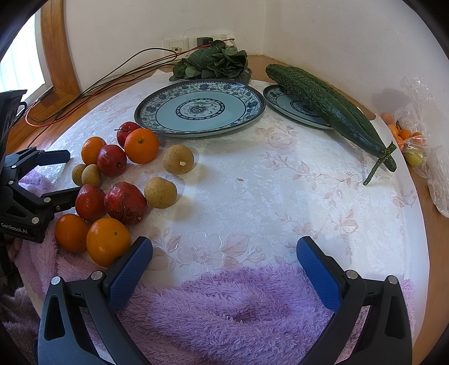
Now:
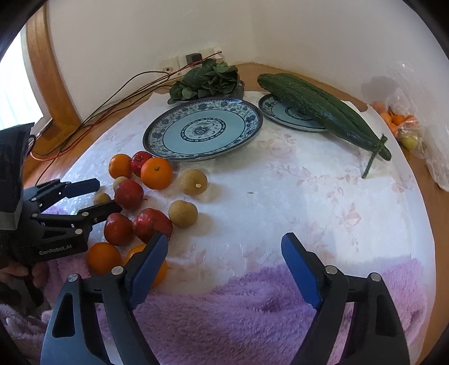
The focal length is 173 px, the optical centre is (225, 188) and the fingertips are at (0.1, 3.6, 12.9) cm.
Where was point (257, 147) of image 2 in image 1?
[255, 134]
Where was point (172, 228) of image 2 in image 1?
[145, 207]
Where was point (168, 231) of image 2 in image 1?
[140, 209]
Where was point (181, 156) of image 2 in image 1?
[171, 131]
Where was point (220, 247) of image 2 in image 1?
[196, 236]
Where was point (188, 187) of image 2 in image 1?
[171, 163]
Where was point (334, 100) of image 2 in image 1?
[343, 100]
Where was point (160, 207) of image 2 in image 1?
[139, 183]
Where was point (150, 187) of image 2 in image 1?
[131, 159]
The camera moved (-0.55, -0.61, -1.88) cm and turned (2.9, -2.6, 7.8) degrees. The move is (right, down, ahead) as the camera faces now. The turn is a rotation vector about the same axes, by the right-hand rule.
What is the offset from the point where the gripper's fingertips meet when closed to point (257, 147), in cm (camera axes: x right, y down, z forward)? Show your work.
Match in image 1: (255, 134)
Lens distortion: small
Without the rotation = (255, 134) rotated by (-2.9, 2.6, -7.8) degrees = (256, 139)
Disparity in y = 139 - 147 = -8 px, too small to triangulate
Depth by eye ≈ 20.8 cm
Right of the camera ≈ 4.0 cm
Down from the camera ≈ -5.1 cm
Offset = (right, down, depth) - fingertips = (4.0, -5.1, 20.8) - (0.1, 3.6, 12.9) = (3.9, -8.7, 7.9) cm
Between the fingers? no
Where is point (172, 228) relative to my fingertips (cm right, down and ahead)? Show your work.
Match in image 1: (145, 207)
Lens distortion: too large to triangulate
Depth by eye ≈ 13.7 cm
Right of the camera ≈ -4.4 cm
Down from the camera ≈ 3.4 cm
Offset = (right, down, depth) - fingertips = (-4.4, 3.4, 13.7) - (0.1, 3.6, 12.9) = (-4.5, -0.2, 0.8) cm
Between the fingers? maybe
